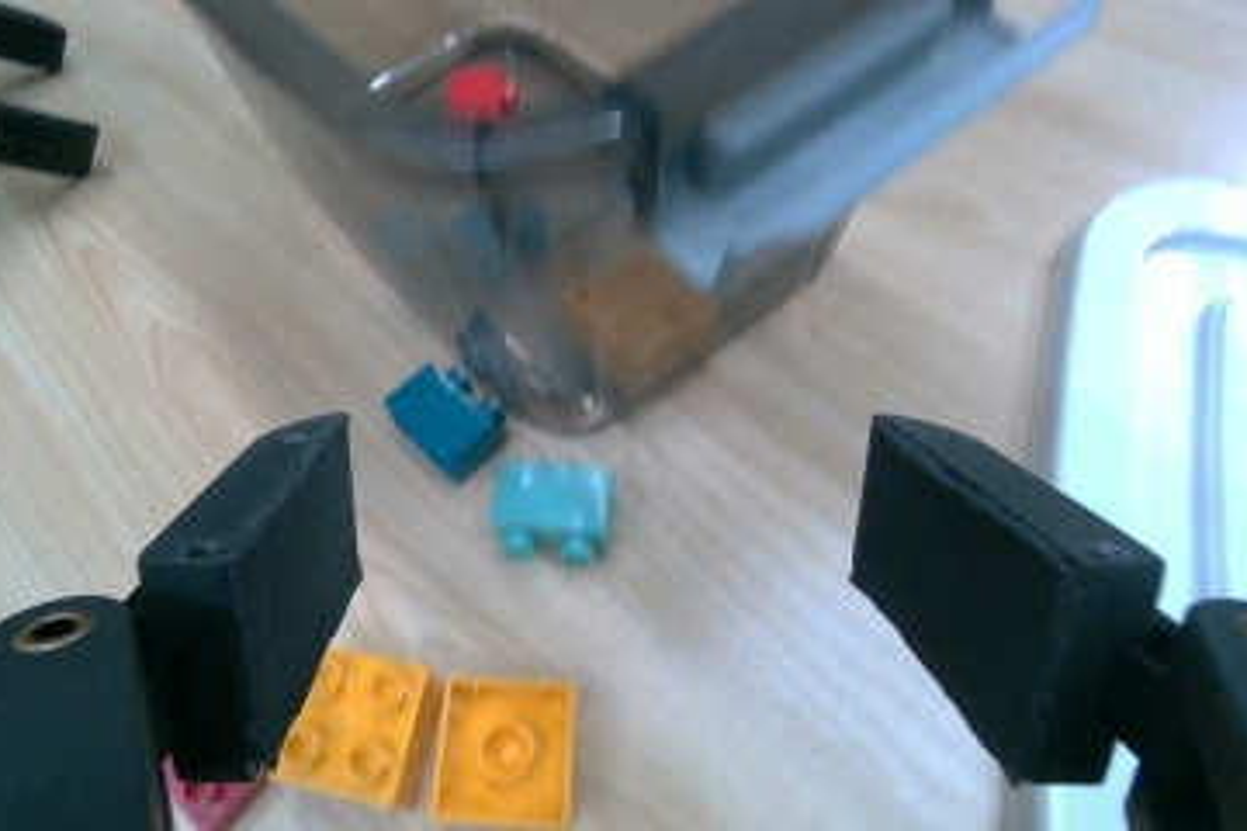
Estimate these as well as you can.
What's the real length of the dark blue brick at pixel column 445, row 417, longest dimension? approx. 0.034 meters
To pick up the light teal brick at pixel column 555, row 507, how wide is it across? approx. 0.031 meters
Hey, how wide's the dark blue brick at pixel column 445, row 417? approx. 0.022 meters
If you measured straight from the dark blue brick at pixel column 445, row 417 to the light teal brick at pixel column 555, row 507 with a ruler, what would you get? approx. 0.044 meters
